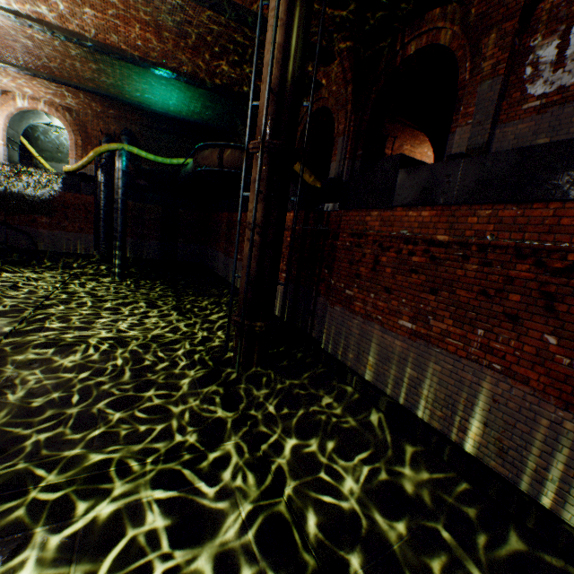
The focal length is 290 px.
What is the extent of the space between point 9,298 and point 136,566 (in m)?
11.1

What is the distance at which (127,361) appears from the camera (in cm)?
765

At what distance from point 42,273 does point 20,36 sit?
979cm

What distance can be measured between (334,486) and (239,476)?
4.77ft

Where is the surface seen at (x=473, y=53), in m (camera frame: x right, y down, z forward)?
(4.18, -5.25, 6.45)

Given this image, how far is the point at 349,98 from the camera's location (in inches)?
386

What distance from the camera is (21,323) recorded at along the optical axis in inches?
342

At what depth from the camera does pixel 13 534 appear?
327 cm

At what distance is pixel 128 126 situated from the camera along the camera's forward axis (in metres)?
19.3

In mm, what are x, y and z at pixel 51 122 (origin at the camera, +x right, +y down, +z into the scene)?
(-18201, -12723, 22188)

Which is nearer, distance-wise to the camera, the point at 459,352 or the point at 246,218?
the point at 459,352

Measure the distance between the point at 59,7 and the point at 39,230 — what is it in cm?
1192

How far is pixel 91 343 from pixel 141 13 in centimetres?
1038

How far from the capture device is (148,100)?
15227 millimetres

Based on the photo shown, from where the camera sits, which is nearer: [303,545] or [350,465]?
[303,545]

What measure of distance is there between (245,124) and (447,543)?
18.9 metres

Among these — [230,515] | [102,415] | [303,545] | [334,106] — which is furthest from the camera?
[334,106]

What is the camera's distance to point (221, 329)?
10.0 metres

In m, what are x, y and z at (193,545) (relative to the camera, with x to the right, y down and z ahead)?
(-1.15, 3.16, 3.51)

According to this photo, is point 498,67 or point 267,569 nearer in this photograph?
point 267,569

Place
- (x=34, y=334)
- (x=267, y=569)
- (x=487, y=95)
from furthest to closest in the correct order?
(x=34, y=334), (x=487, y=95), (x=267, y=569)

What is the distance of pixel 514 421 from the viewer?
3717mm

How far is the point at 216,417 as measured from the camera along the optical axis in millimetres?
5695
